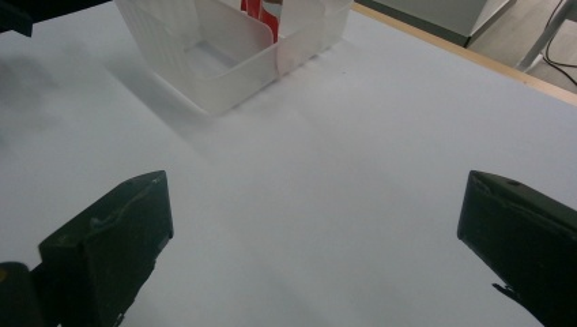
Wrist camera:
1. How far off is pixel (155, 169) from whoever took this picture?
25.3 cm
2. Can you see whether pixel (87, 119) or pixel (268, 284) is farther from the camera?
Pixel (87, 119)
3. How far away from the viewer does pixel (124, 188) sit?
7.3 cm
4. Based on this photo, what's the distance between pixel (268, 284) and pixel (331, 19)?
28.1 cm
5. is pixel (66, 131) further away than 10 cm from cam
Yep
6. What distance separates pixel (114, 56) from the camera?
35.3 cm
